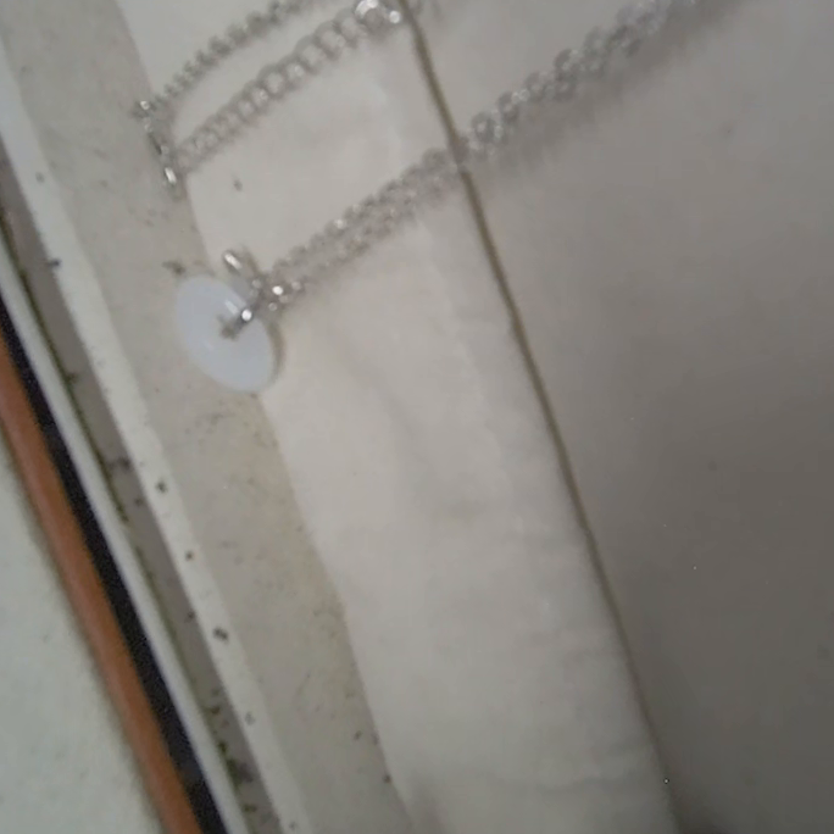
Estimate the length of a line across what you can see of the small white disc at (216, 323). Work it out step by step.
Physical size ≈ 1.7 cm
Edge pixels: (185, 278), (261, 389)
Size in pixels = √((261 - 185)² + (389 - 278)²) = 135 px
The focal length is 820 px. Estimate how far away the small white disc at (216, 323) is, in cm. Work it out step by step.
Distance = focal length × physical size / size in pixels = 820 × 1.7 / 135 = 10.3 cm
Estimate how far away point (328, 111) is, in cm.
9.1
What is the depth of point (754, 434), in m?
0.08
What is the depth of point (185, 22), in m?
0.10
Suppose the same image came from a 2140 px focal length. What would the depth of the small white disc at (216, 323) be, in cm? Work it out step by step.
Distance = focal length × physical size / size in pixels = 2140 × 1.7 / 135 = 26.9 cm
